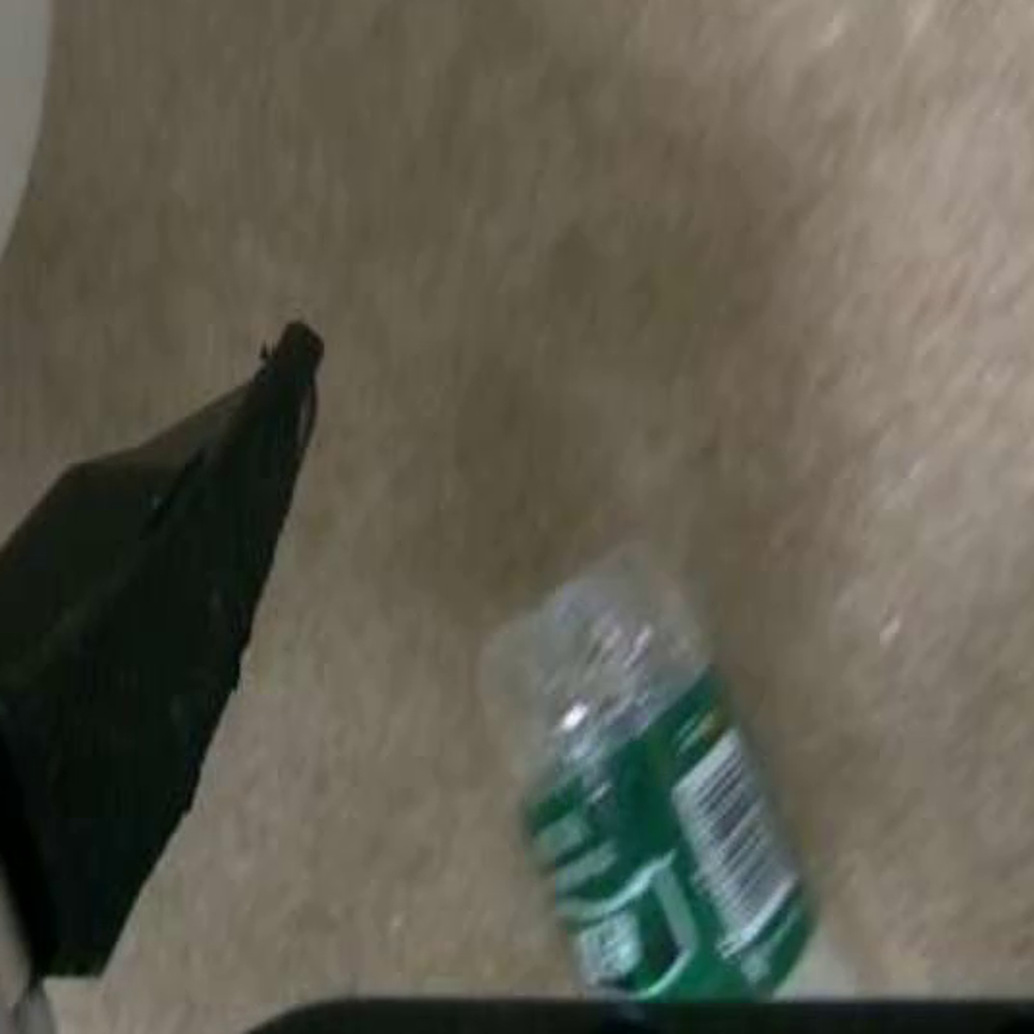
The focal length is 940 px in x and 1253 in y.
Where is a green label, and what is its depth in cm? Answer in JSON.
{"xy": [678, 890], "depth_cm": 20.1}
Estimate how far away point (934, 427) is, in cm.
21.5
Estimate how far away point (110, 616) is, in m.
0.077
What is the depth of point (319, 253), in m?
0.223
